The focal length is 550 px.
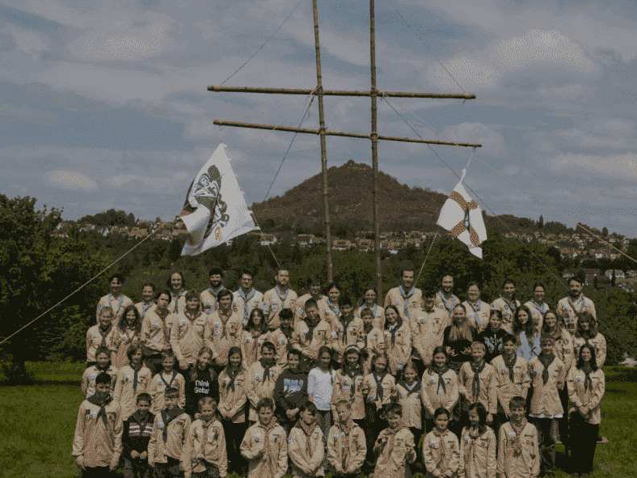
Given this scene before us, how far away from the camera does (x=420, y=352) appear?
9.05 metres

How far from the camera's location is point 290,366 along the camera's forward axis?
27.0 feet

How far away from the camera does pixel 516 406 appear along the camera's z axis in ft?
24.7

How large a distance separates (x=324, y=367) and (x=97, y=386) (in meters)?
3.30

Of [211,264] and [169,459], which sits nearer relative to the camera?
[169,459]

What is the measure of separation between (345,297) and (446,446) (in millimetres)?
2851

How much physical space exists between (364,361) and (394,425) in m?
1.04

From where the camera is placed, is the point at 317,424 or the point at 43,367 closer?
the point at 317,424

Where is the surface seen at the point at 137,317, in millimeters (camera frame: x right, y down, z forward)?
(-2898, 1262, 9018)

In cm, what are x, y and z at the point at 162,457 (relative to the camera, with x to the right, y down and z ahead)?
(-219, 306, 787)

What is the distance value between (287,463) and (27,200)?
20.4 m

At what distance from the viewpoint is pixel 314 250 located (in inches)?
2404

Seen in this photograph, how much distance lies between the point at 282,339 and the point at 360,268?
36049 mm

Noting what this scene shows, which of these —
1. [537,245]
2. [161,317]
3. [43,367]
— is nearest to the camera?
[161,317]

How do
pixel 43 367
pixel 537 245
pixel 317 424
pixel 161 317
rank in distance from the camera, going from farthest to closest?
pixel 537 245 > pixel 43 367 > pixel 161 317 > pixel 317 424

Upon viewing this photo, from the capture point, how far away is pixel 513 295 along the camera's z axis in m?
9.77

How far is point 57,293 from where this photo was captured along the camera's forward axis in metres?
22.8

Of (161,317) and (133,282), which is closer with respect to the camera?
(161,317)

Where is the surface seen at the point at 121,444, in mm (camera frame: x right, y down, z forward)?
(-2826, 2955, 8103)

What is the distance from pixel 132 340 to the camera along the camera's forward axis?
30.3 ft

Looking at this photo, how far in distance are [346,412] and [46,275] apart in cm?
1796

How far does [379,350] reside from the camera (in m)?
8.75

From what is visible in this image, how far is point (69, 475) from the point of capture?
337 inches
